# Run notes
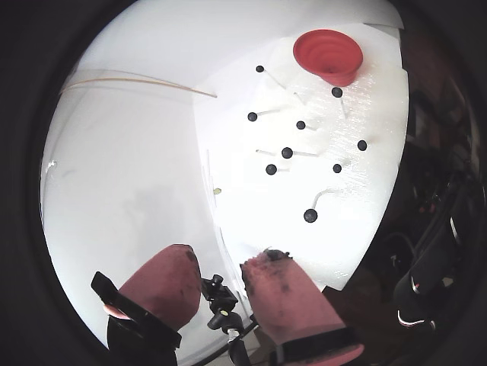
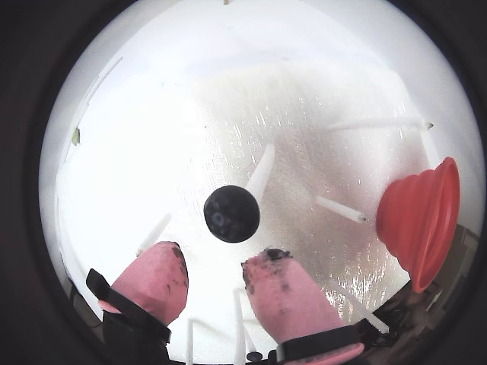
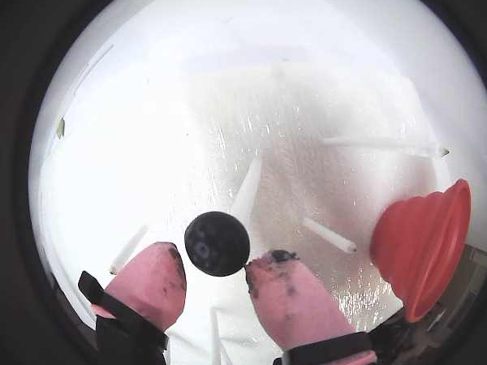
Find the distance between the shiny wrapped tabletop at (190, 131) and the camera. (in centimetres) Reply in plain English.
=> It's roughly 16 cm from the lens.
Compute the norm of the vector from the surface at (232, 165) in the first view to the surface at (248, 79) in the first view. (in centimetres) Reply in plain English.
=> Approximately 6 cm.
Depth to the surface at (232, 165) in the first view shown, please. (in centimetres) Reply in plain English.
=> Roughly 18 cm.
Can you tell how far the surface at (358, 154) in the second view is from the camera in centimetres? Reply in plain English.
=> Looks like 16 cm.
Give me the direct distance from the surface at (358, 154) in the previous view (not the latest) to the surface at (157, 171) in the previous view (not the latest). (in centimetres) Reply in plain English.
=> About 12 cm, straight-line.
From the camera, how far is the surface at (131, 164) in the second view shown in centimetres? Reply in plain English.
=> 16 cm.
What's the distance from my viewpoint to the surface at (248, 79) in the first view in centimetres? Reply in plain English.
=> Close to 19 cm.
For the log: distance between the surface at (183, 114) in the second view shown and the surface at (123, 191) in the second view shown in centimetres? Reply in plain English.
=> Somewhere around 6 cm.
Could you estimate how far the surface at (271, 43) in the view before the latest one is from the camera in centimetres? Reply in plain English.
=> The camera is 16 cm from the surface at (271, 43) in the view before the latest one.
